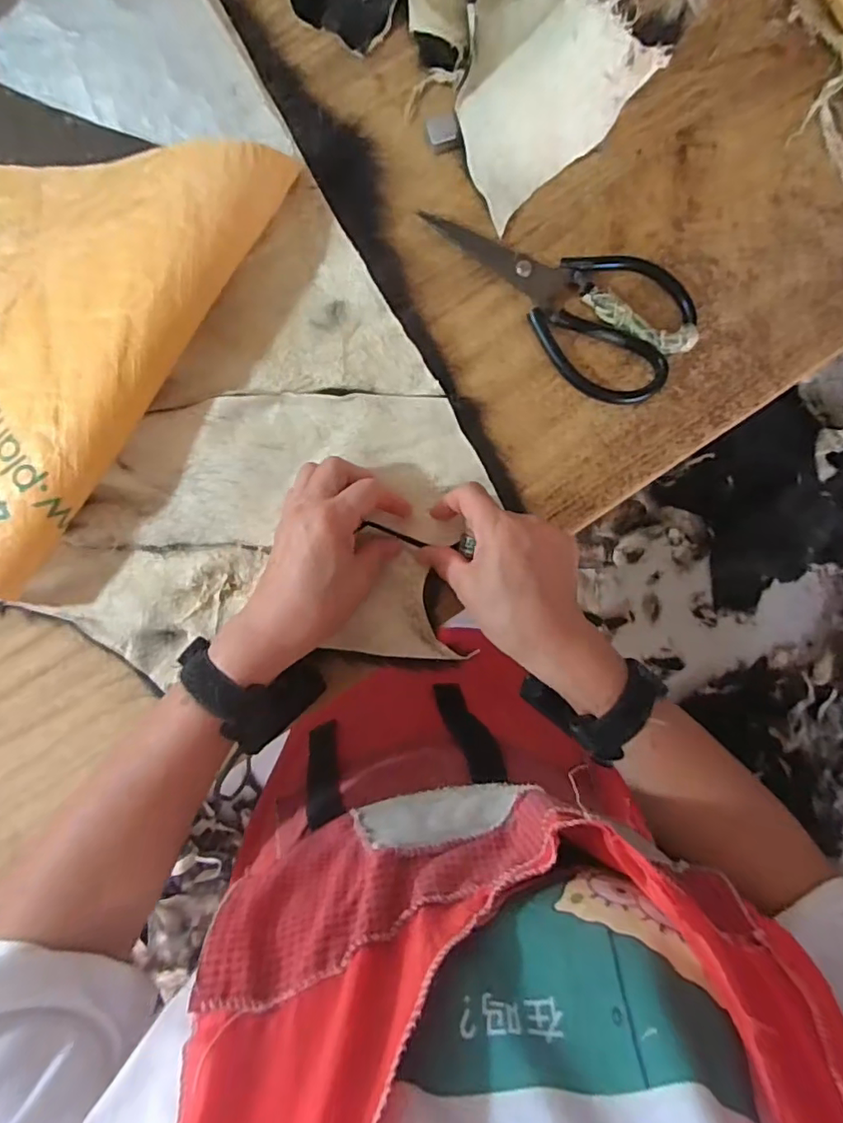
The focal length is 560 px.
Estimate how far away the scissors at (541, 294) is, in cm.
42.2
